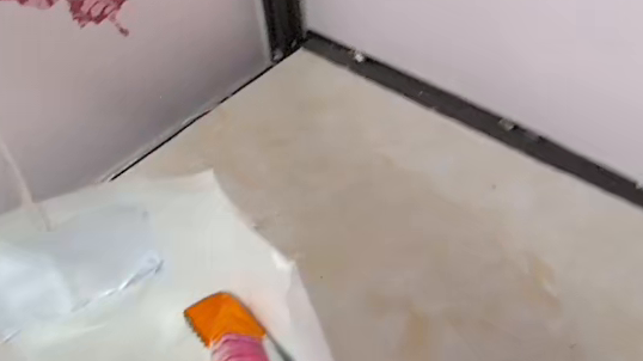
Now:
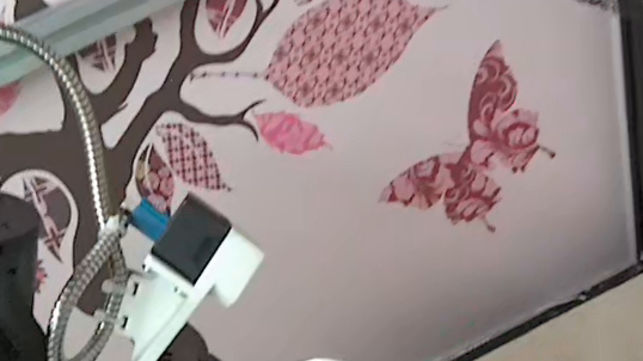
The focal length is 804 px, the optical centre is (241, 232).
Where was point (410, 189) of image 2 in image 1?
out of view
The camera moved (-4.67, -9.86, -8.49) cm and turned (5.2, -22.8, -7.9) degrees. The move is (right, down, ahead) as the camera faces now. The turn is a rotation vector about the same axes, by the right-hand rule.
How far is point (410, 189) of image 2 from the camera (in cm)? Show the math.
In image 1: out of view, so can't triangulate
Depth by eye ≈ 79.8 cm
